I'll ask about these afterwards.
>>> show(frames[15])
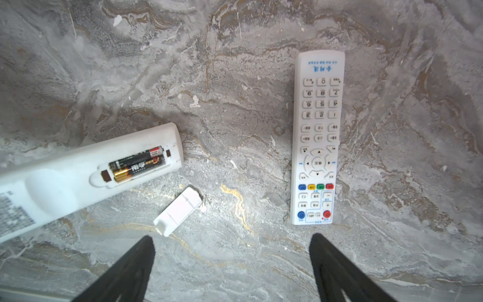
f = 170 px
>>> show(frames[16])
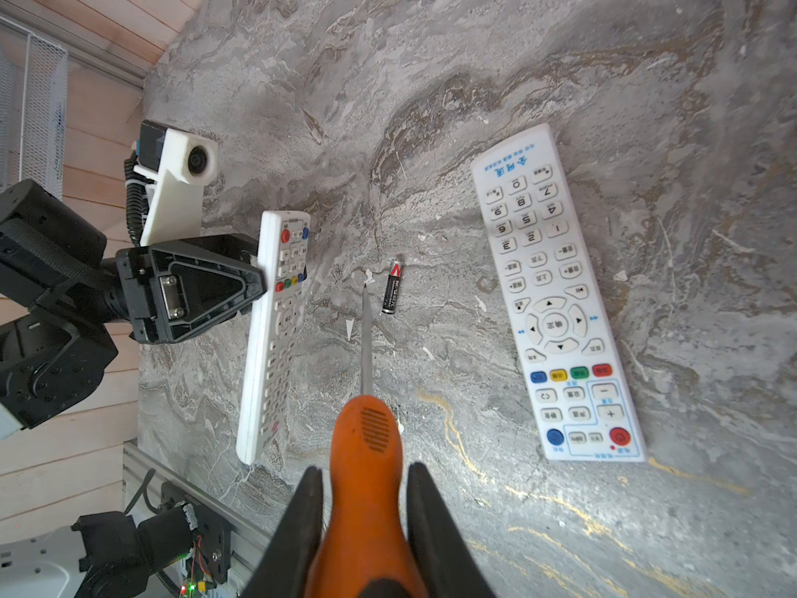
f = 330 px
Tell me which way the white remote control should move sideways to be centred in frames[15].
Left.
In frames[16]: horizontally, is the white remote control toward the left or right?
Left.
